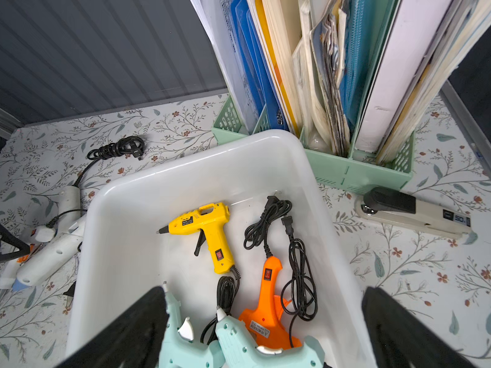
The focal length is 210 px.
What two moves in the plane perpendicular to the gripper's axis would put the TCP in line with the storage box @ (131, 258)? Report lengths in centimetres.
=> The alignment correction needed for the storage box @ (131, 258) in the end effector's frame is 21.0 cm to the left and 15.1 cm down.
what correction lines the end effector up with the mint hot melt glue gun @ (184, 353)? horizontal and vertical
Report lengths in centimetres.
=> You'd go 10.9 cm to the left and 21.6 cm down.
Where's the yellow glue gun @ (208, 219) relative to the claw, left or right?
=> left
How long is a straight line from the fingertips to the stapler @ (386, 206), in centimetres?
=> The stapler @ (386, 206) is 27.6 cm away.
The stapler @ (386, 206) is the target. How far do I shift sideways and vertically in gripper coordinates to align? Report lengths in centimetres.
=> The in-plane displacement from the gripper axis to the stapler @ (386, 206) amounts to 17.4 cm to the right and 8.1 cm down.
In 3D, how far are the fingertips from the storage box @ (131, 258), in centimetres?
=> Something like 30.7 cm.
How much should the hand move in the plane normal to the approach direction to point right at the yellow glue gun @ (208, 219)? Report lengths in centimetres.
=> To center the yellow glue gun @ (208, 219) on the tool axis, the gripper moves 10.5 cm to the left and 12.7 cm down.
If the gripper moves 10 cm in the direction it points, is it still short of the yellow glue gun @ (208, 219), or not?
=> Yes.
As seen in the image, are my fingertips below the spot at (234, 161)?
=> Yes.
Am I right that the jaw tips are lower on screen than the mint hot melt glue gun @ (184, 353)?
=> No.
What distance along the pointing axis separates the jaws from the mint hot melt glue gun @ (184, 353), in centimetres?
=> Close to 8.1 cm.
